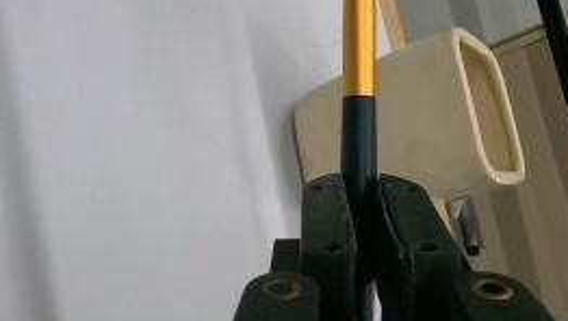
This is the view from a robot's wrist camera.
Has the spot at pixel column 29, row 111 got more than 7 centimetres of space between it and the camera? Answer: yes
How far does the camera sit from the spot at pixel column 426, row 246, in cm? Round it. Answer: about 7 centimetres
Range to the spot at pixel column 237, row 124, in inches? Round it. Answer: about 10 inches
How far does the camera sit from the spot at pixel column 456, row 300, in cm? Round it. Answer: about 6 centimetres
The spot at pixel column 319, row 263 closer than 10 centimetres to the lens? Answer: yes
